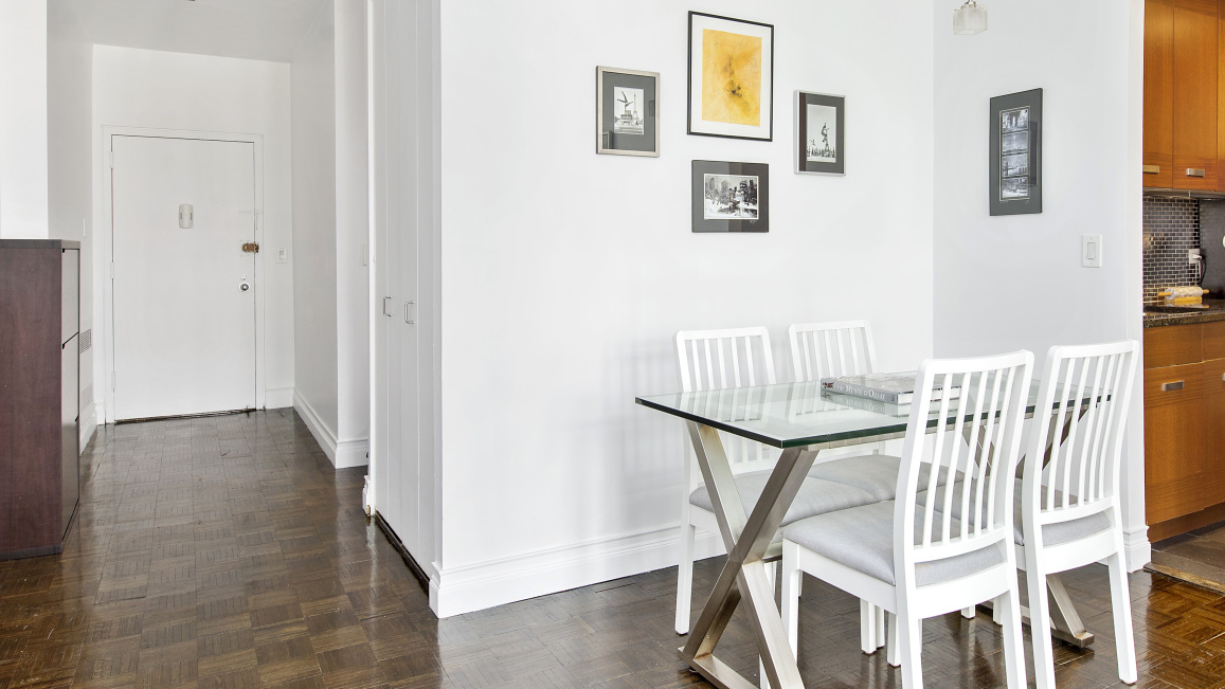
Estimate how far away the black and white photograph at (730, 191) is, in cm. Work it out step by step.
Edges: (691, 196), (769, 196)
True size ≈ 30.8 cm
Size in pixels = 769 - 691 = 78 px
Focal length ≈ 880 px
Distance from the camera = focal length · true size / size in pixels = 880 · 30.8 / 78 = 347.5 cm
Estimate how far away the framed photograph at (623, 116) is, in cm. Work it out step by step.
Edges: (627, 69), (627, 154)
True size ≈ 31.2 cm
Size in pixels = 154 - 69 = 85 px
Distance from the camera = focal length · true size / size in pixels = 880 · 31.2 / 85 = 323.0 cm
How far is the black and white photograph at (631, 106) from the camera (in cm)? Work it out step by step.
Edges: (627, 69), (627, 153)
True size ≈ 31.1 cm
Size in pixels = 153 - 69 = 84 px
Distance from the camera = focal length · true size / size in pixels = 880 · 31.1 / 84 = 325.8 cm
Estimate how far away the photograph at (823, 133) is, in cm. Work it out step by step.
Edges: (819, 93), (819, 173)
True size ≈ 33.6 cm
Size in pixels = 173 - 93 = 80 px
Distance from the camera = focal length · true size / size in pixels = 880 · 33.6 / 80 = 369.6 cm
